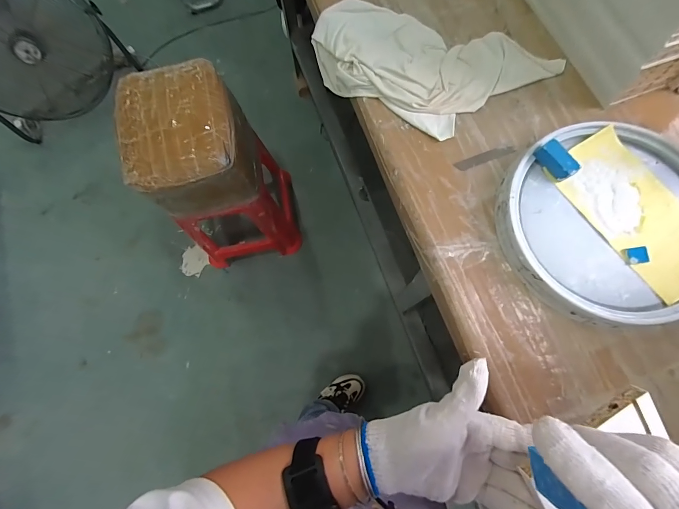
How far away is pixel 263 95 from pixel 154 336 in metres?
1.181

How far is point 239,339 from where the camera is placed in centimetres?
130.6

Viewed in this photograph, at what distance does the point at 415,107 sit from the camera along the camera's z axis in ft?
1.766

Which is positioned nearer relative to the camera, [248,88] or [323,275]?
[323,275]

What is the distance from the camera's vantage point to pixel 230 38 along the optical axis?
1.762 m

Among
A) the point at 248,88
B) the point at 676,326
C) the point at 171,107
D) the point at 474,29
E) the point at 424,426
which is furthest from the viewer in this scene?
the point at 248,88

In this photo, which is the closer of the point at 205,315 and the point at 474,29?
the point at 474,29

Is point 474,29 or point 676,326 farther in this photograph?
point 474,29

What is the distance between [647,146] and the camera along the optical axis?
49.0 centimetres

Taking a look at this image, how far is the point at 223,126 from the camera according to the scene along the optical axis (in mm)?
782

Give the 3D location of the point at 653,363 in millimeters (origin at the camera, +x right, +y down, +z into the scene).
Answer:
(426, 149, 446)

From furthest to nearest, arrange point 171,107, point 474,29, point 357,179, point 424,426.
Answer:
point 357,179, point 171,107, point 474,29, point 424,426

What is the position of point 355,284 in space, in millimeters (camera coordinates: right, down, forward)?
(64, 122, 1328)

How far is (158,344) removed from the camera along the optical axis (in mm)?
1380

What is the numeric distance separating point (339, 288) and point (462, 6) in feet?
3.167

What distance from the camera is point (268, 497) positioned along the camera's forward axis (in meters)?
0.271

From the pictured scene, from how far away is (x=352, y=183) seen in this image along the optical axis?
1146 mm

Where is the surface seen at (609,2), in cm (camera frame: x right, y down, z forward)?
(38.8, -36.2, 47.1)

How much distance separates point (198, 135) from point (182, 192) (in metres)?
0.156

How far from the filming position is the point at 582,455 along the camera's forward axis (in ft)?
0.582

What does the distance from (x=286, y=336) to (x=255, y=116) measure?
3.252ft

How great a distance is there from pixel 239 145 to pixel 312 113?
780 mm

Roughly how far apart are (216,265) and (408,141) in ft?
3.560
